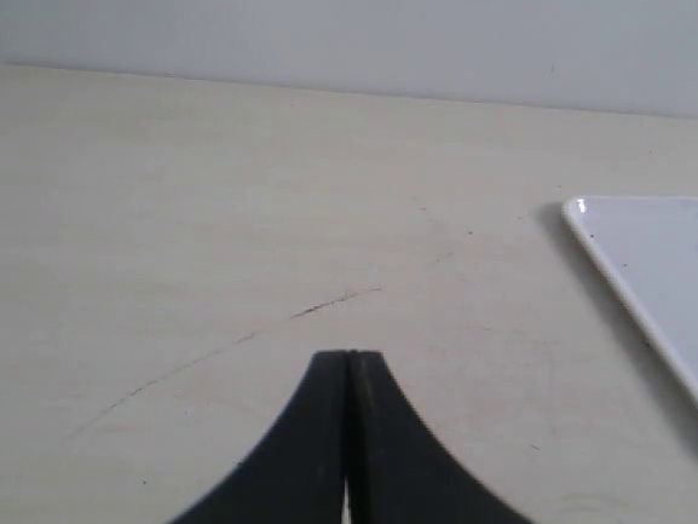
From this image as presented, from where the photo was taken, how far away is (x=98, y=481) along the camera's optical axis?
0.28 m

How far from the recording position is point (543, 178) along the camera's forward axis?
54.3 centimetres

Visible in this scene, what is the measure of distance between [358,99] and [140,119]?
0.23 m

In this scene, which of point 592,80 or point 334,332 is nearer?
point 334,332

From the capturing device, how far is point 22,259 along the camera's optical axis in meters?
0.39

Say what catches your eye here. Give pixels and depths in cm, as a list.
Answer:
- thin dark scratch (324, 301): 38.6 cm
- tray (663, 275): 43.9 cm

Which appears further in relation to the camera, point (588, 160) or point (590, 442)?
point (588, 160)

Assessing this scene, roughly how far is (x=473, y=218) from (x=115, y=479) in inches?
12.54

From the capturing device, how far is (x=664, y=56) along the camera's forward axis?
639 mm

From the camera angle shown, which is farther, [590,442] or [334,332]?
[334,332]

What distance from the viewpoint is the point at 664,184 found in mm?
552

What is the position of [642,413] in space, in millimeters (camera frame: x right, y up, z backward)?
(163, -83, -337)

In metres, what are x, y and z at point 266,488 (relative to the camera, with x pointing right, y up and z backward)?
(-0.010, -0.027, -0.072)

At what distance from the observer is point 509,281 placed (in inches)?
16.50

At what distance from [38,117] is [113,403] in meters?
0.36

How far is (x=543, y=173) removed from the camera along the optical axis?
54.9 cm

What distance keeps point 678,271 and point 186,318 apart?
350mm

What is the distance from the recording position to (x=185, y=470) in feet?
0.94
